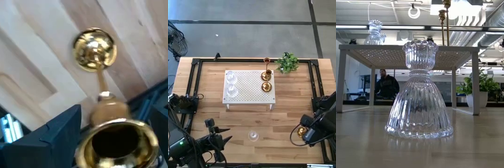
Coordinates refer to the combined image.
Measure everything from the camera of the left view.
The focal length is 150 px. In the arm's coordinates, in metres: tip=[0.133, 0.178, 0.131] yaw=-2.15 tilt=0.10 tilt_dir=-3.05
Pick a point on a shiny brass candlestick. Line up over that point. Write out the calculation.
Shiny brass candlestick: pixel (97, 60)
Spot straight below the gripper: (118, 109)
Gap right in the picture ≈ -0.012 m
Gap up in the picture ≈ -0.003 m
Picture right, in the arm's axes = (cos(yaw), sin(yaw)) = (cos(-2.15), sin(-2.15)) = (-0.547, -0.837)
Picture up, in the arm's axes = (-sin(yaw), cos(yaw)) = (0.837, -0.547)
Move = gap right × picture right + gap up × picture up = -0.012 × (-0.547, -0.837) + (-0.003) × (0.837, -0.547) = (0.004, 0.012) m
Goal = tip + move = (0.133, 0.178) + (0.004, 0.012) = (0.137, 0.190) m
Distance to move = √(0.004² + 0.012²) = 0.013 m
Lined up to begin with (within 0.02 m)? 0.013 < 0.02, so yes
